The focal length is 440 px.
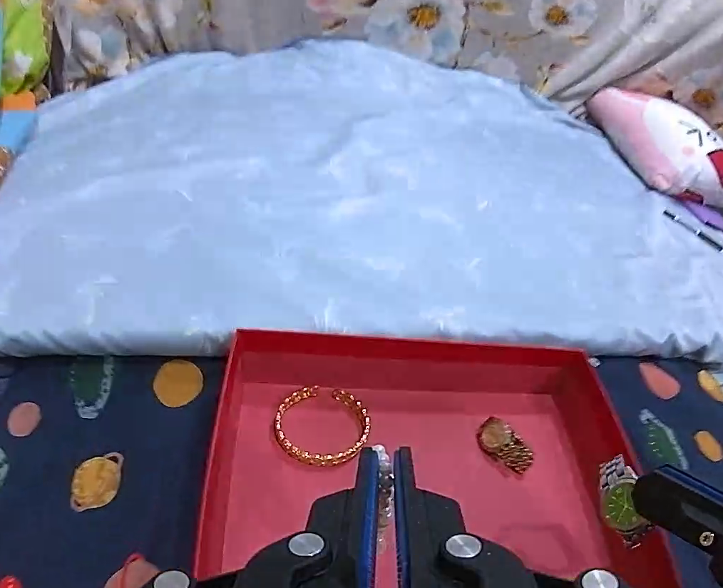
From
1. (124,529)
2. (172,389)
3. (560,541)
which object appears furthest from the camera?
(172,389)

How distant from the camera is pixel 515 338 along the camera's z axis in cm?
31.7

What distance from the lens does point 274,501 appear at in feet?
0.732

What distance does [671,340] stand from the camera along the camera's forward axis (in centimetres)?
35.2

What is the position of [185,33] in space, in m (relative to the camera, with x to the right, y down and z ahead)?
(-0.395, -0.593, 0.802)

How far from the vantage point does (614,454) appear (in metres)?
0.228

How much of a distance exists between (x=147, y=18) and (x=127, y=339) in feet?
2.854

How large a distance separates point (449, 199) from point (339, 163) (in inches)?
5.20

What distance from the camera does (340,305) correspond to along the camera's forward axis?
1.008 ft

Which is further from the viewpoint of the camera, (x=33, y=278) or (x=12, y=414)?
(x=33, y=278)

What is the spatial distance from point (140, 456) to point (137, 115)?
0.542 meters

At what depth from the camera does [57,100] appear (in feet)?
1.966

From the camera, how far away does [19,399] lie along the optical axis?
9.62 inches

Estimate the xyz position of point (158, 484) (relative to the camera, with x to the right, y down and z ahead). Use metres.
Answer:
(-0.121, 0.107, 0.219)

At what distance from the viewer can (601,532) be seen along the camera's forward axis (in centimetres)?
21.9

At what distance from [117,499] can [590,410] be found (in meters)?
0.309

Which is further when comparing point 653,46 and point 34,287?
point 653,46

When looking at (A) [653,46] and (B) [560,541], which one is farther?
(A) [653,46]

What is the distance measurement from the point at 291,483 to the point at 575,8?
1092 millimetres

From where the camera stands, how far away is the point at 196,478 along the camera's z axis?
227mm

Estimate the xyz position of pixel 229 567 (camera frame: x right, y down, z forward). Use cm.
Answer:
(-7.1, 13.8, 18.6)

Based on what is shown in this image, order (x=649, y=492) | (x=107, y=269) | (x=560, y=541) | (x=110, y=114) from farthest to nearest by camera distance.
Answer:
1. (x=110, y=114)
2. (x=107, y=269)
3. (x=560, y=541)
4. (x=649, y=492)

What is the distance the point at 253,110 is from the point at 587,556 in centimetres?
67.8
